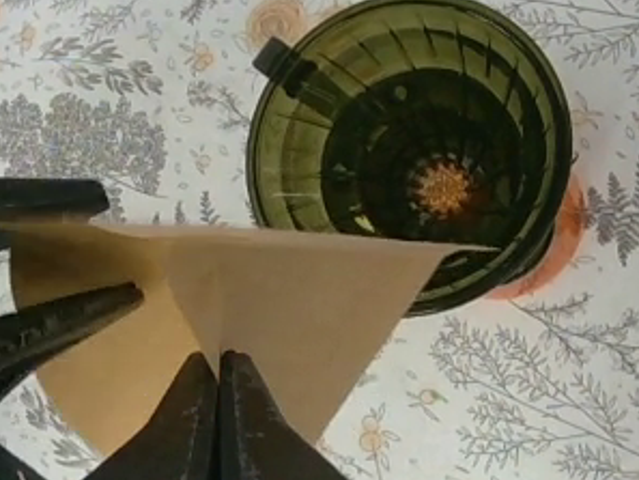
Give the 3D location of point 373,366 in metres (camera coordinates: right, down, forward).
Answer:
(0.030, 0.073, 0.486)

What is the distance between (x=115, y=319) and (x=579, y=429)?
0.341 m

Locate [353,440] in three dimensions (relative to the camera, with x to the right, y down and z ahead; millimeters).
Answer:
(19, 115, 486)

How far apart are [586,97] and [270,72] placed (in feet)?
0.720

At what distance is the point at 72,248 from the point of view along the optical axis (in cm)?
16.4

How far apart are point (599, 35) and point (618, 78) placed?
0.025 m

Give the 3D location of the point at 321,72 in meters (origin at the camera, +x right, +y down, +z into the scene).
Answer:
(0.000, -0.059, 0.302)

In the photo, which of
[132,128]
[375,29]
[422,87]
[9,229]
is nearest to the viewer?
[9,229]

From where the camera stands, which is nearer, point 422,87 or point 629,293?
point 422,87

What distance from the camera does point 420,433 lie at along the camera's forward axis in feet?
1.555

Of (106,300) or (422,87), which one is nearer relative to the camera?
(106,300)

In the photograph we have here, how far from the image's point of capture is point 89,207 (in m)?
0.170

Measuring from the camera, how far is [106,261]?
16.6 centimetres

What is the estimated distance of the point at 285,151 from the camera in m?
0.306

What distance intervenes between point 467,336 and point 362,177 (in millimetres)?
162

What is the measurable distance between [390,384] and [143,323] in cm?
32.1

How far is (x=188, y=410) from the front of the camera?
0.110 m

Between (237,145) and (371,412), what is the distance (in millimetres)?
181

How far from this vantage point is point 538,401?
45.6 centimetres

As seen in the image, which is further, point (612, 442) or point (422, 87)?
point (612, 442)

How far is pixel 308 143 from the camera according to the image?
31.4cm

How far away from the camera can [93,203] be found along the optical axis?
17.1 centimetres

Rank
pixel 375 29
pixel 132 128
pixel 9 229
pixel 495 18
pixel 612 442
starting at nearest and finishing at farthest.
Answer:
pixel 9 229
pixel 495 18
pixel 375 29
pixel 612 442
pixel 132 128
